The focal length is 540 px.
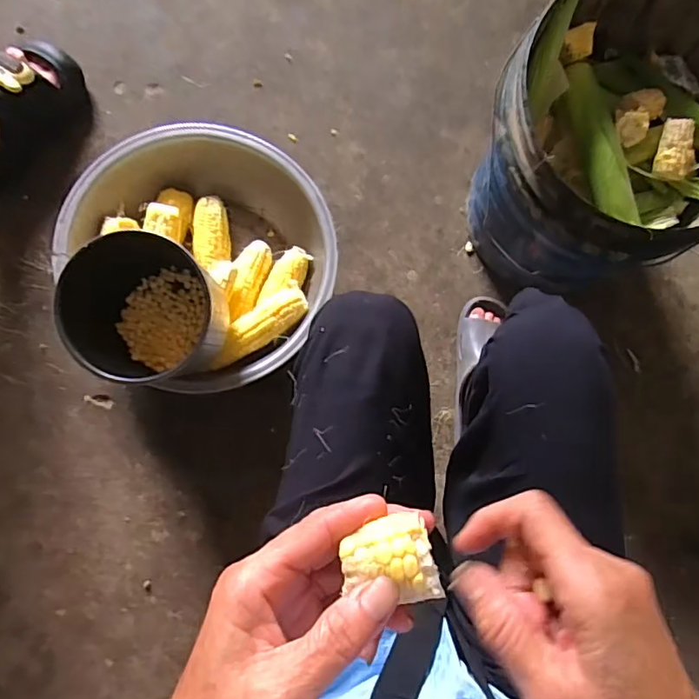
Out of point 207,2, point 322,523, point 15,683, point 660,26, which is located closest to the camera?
point 322,523

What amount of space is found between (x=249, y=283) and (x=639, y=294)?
1.996ft

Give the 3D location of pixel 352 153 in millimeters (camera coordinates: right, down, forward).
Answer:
(11, -311, 879)

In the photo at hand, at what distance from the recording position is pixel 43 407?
0.84 metres

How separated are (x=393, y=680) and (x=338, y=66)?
0.87 metres

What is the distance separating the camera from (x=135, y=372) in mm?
736

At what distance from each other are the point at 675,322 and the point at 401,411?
24.66 inches

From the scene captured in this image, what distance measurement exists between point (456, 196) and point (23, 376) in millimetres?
706

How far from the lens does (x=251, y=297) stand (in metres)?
0.81

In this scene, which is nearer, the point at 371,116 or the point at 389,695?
the point at 389,695

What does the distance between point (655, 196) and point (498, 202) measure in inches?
7.59

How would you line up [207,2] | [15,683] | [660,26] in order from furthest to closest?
[207,2]
[15,683]
[660,26]

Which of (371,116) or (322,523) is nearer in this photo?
(322,523)

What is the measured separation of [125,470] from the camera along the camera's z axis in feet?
2.72

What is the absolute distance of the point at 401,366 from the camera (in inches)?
18.86

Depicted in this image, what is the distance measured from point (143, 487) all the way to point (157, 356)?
21.2 cm

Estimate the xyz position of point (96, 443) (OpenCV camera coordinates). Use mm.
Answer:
(-365, 141, 836)

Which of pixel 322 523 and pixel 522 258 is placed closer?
pixel 322 523

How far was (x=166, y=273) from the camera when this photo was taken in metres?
0.77

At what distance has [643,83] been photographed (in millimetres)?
643

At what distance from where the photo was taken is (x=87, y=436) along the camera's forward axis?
838 millimetres

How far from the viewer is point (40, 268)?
2.833 ft

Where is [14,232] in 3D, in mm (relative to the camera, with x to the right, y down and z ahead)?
(-482, -168, 865)
